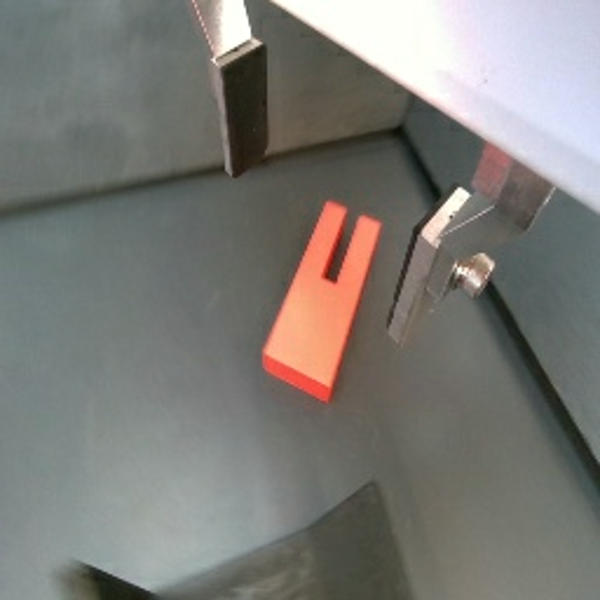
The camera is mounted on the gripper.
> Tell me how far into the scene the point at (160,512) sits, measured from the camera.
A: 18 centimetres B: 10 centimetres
A
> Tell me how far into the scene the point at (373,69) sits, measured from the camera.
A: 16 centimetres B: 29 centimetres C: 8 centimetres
B
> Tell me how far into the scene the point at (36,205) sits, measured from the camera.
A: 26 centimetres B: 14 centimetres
A
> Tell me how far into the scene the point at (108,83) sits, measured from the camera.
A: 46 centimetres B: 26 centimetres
B
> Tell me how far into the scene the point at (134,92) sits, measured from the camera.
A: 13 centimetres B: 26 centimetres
B
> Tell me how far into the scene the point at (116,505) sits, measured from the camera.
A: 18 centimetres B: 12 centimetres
A
